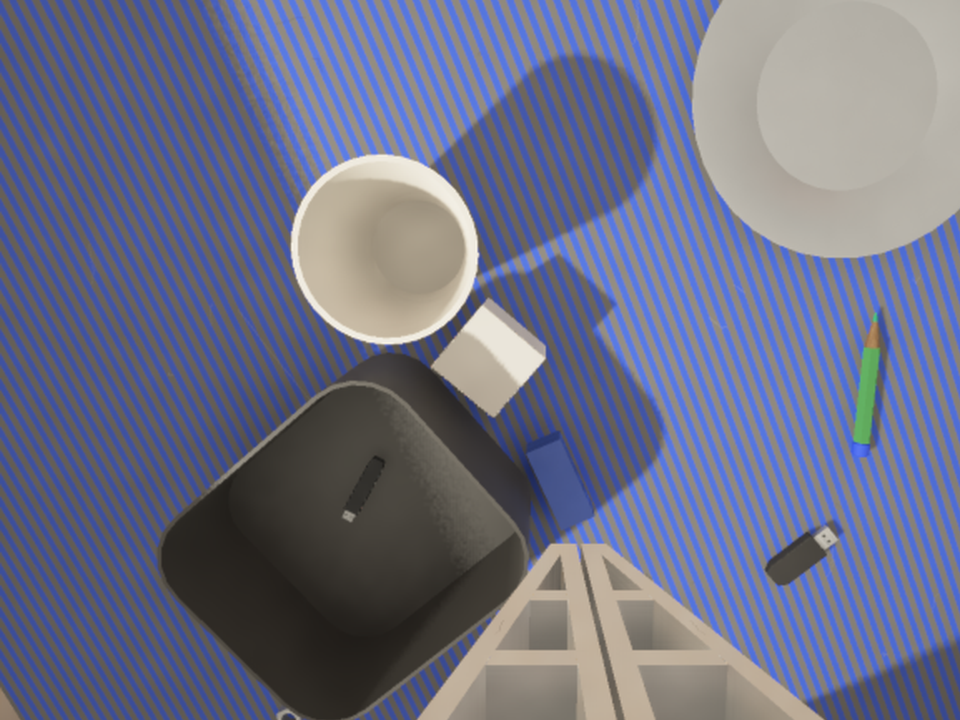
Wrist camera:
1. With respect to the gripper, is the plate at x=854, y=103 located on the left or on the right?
right
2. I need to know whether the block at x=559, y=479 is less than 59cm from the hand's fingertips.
Yep.
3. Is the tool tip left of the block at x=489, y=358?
Nope.
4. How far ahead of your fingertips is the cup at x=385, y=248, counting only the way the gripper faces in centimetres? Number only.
32.7
